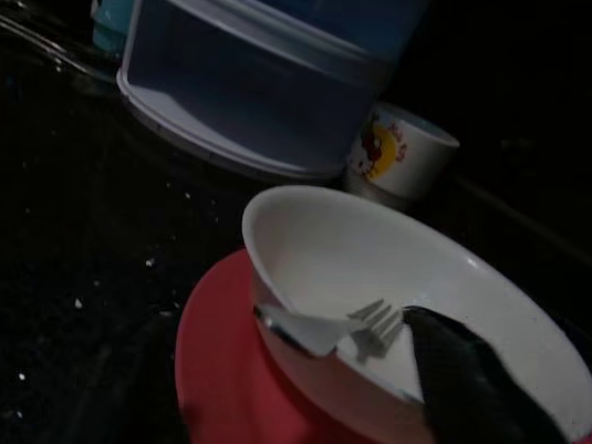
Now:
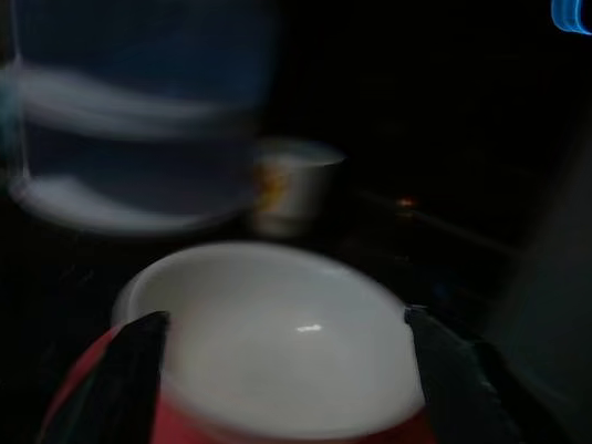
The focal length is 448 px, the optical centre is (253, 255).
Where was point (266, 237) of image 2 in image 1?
hidden
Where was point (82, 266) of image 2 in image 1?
[182, 180]
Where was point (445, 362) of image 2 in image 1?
on the gripper
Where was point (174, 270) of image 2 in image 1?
[311, 203]
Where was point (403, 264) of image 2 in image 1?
hidden
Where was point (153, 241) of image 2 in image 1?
[250, 178]
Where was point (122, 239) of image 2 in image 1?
[219, 166]
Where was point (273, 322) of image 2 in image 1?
[401, 290]
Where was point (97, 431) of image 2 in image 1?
on the gripper
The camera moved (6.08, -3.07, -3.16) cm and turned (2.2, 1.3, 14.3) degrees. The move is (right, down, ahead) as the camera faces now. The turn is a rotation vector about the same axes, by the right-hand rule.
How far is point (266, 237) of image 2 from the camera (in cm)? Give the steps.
Match in image 1: hidden, so can't triangulate
Estimated depth: about 42.6 cm
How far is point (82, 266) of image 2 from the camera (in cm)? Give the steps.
Match in image 1: (182, 180)
Lens distortion: small
With the camera's turn undone = (182, 180) rotated by (-2.2, -1.3, -14.3) degrees = (158, 218)
Disparity in x = 158 - 82 = 76 px
Pixels from centre = 158 - 253 = -95 px
Depth = (focal length * move right - pixels from centre * move ahead) / disparity = (448 * 6.08 - (-95) * (-3.16)) / 76 = (2723.84 - 300.2) / 76 = 2423.64 / 76 = 31.9 cm
